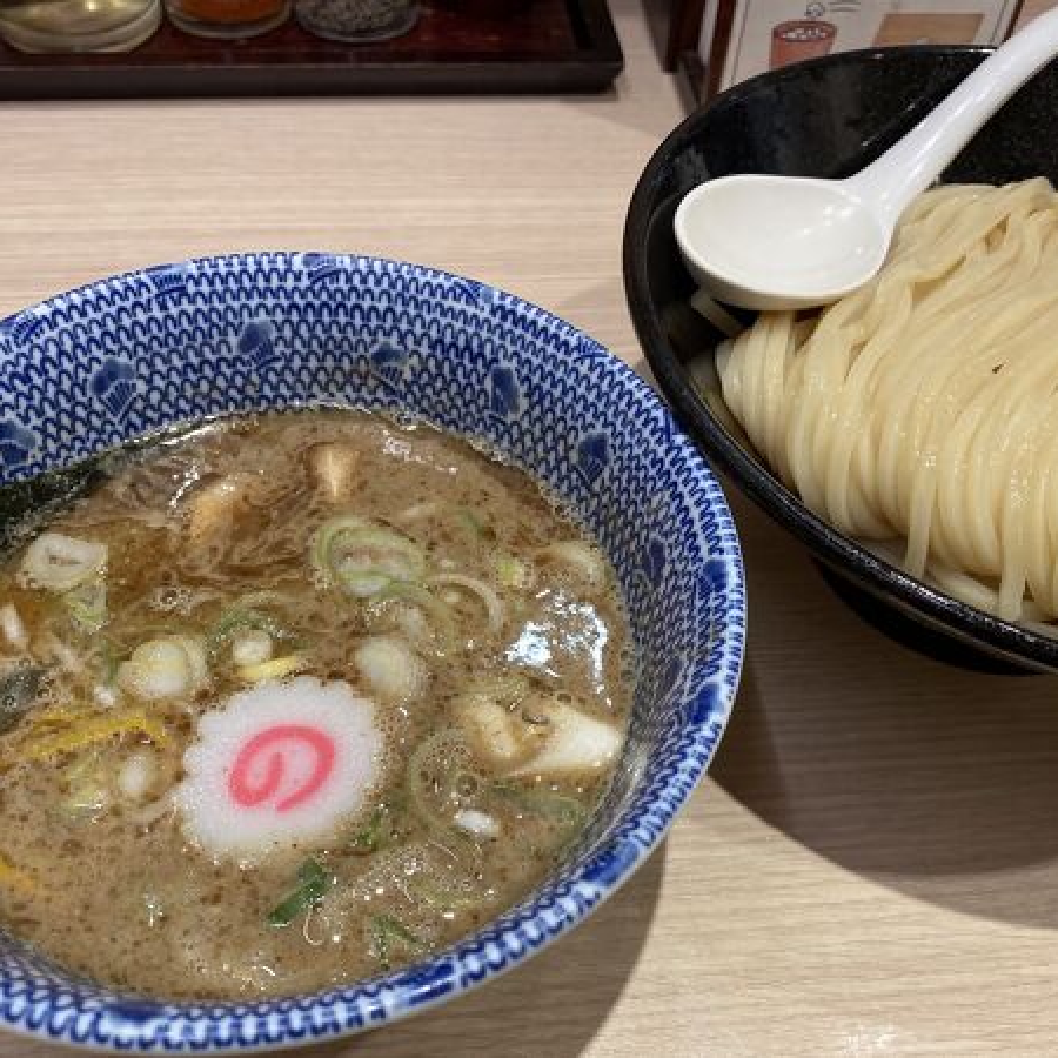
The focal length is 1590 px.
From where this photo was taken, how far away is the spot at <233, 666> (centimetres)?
26.9 centimetres.
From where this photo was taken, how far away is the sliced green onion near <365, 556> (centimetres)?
28.8 centimetres.
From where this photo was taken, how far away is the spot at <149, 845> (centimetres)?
24.7 centimetres.
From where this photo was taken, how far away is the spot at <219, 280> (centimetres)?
28.7 centimetres.
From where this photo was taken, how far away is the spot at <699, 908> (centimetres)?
26.3 centimetres.
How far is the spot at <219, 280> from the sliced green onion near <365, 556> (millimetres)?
56 millimetres.
